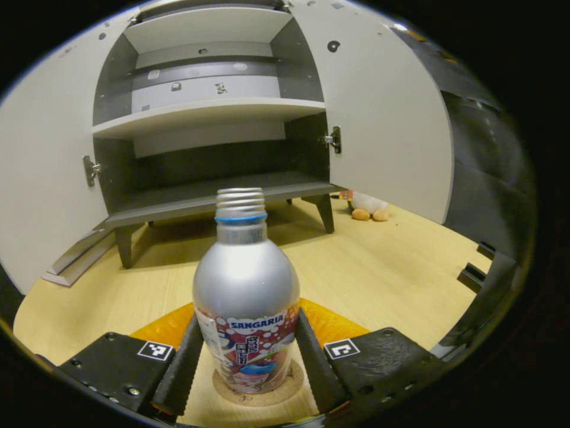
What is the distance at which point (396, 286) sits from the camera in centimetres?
23.8

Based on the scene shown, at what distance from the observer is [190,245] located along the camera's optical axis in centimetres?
36.8

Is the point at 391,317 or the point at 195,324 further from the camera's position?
the point at 391,317

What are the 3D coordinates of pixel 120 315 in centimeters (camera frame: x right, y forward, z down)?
(-23.4, 16.0, 17.6)

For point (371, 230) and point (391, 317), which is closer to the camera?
point (391, 317)

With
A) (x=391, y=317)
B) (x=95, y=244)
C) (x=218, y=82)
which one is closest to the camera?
(x=391, y=317)

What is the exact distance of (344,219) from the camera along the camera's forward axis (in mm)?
470

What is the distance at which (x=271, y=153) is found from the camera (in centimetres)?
54.5

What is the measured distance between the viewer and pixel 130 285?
0.751 feet

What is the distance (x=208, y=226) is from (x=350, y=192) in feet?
1.25

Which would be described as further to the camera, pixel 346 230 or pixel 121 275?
pixel 346 230

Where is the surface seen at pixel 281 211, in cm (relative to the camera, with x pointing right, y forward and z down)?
(-1.0, 52.6, -0.8)

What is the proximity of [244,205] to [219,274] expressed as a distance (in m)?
0.04

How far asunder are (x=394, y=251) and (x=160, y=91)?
0.78m

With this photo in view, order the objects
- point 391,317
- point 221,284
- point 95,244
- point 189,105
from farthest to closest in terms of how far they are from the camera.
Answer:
point 95,244 → point 189,105 → point 391,317 → point 221,284

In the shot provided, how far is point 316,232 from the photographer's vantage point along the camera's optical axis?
412 millimetres

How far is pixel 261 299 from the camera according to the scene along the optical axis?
0.08 metres

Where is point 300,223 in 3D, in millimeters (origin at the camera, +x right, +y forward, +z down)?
(37, 454, 25)

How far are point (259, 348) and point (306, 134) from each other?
1.514ft

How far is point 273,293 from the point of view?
0.08 meters

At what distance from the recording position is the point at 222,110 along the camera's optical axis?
0.28m

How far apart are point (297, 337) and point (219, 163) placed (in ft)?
1.69

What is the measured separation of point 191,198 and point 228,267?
0.28 meters
